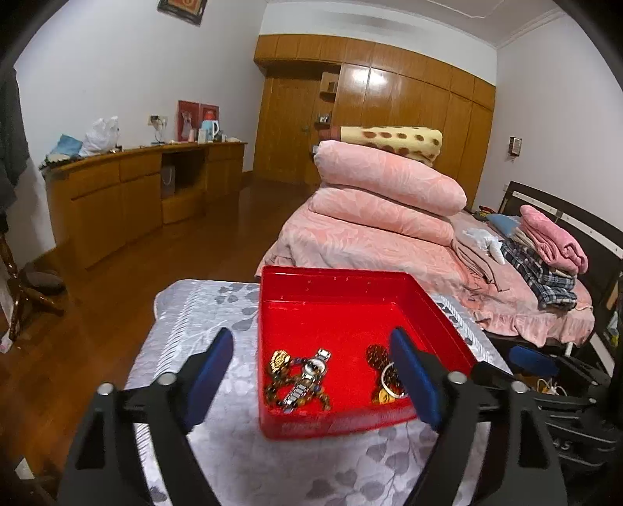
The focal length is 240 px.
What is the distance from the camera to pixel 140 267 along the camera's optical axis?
112.4 centimetres

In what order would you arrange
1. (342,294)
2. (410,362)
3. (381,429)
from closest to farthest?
(410,362) < (381,429) < (342,294)

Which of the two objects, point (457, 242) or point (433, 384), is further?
point (457, 242)

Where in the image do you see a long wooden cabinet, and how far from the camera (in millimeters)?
(136, 187), 1167 millimeters

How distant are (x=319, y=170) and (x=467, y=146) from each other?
3.010 meters

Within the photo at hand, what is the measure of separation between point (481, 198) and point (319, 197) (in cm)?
300.2

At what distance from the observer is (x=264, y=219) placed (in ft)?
6.836

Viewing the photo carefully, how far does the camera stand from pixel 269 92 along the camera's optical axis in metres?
3.116

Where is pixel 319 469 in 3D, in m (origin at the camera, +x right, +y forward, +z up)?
(0.007, 0.161, -0.190)

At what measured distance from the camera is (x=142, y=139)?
1.434 m

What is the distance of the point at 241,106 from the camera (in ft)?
9.024

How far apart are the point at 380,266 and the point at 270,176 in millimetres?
3459

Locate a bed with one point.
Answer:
[389, 249]

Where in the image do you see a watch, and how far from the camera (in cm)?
(307, 374), 25.4 cm

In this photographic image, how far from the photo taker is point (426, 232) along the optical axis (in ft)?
2.941

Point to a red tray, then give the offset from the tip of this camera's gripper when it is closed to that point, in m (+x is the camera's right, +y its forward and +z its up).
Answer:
(338,288), offset (0.044, 0.250, -0.003)

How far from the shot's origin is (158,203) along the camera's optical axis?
1.421 metres

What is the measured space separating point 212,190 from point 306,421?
7.599 feet

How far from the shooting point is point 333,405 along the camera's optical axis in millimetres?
230

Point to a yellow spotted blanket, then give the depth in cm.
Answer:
[393, 140], 82.3 cm

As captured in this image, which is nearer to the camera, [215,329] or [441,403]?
[441,403]

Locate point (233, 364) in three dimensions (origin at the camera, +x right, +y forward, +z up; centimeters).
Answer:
(-9.3, 25.7, -11.8)
